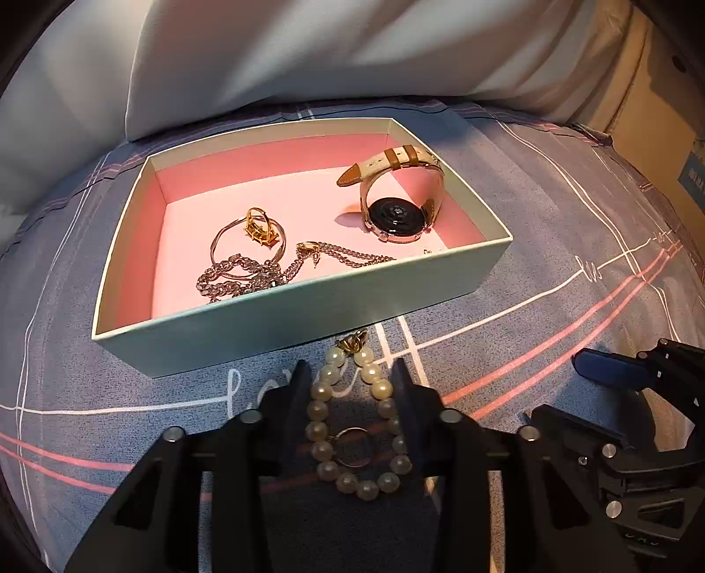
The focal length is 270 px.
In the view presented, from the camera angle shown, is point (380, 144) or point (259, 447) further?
point (380, 144)

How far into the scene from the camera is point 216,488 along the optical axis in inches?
1.85

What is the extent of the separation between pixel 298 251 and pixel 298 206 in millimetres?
45

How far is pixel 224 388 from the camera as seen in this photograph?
4.41 inches

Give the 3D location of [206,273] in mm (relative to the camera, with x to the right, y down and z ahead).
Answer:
(-89, -14, 148)

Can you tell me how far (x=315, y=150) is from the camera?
0.194 metres

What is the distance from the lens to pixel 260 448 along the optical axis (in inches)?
2.62

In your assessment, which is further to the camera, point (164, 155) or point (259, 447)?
point (164, 155)

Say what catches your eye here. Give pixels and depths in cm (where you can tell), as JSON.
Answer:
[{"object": "thin round metal bangle", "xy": [220, 247]}, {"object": "shallow rectangular cardboard box", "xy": [282, 326], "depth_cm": 11.0}, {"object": "smooth white pillow", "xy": [273, 57]}, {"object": "small gold ring", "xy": [260, 227]}, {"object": "pearl bracelet", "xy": [322, 414]}, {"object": "chunky silver curb-link chain", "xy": [247, 276]}]

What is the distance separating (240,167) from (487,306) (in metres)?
0.204

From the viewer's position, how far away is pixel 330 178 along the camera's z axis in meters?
0.206

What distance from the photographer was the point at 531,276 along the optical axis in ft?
0.531

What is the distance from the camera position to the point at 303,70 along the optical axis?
0.202 m

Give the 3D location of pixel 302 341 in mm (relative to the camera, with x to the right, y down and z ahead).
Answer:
(-24, 22, 129)

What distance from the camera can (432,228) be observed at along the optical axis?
0.607 feet

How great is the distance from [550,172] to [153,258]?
1.387 feet

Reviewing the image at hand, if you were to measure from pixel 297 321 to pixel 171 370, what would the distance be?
70 mm

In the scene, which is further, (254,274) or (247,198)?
(247,198)
